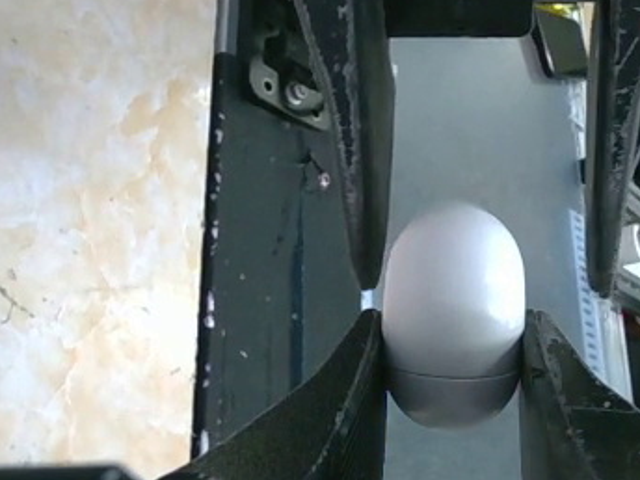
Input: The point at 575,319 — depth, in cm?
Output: 74.5 cm
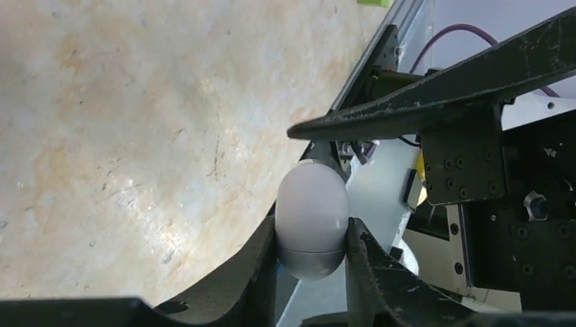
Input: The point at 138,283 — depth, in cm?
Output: 23.9 cm
